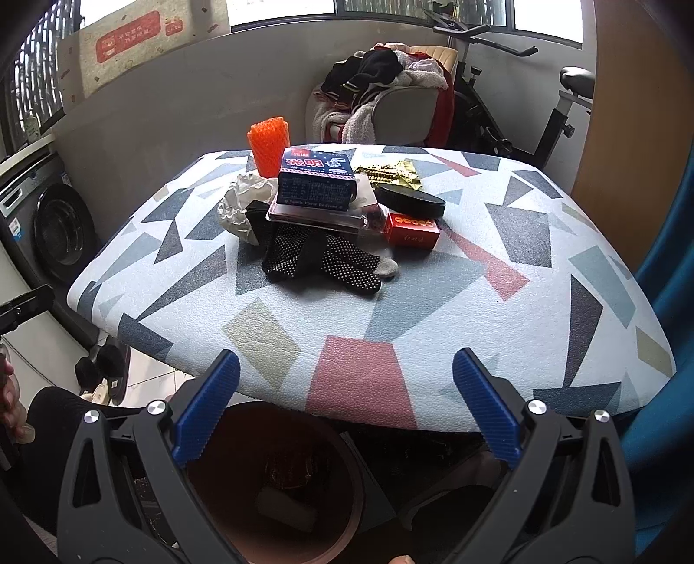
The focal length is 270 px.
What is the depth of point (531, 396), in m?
0.163
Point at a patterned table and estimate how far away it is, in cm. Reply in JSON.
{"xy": [543, 303], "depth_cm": 22.3}
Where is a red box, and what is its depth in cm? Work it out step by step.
Position in the image: (411, 232)
Edges: (405, 246), (413, 218)
Size in pixels = sqrt((413 - 405)**2 + (246 - 218)**2) = 29 px
Actual size ~ 3.2 cm
Depth = focal length * actual size / size in pixels = 270 * 3.2 / 29 = 29.8 cm
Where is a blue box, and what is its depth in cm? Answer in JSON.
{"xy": [314, 182], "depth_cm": 27.0}
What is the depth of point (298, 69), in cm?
100.0
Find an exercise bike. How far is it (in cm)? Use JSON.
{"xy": [552, 133], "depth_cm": 66.8}
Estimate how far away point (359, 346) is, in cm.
21.7
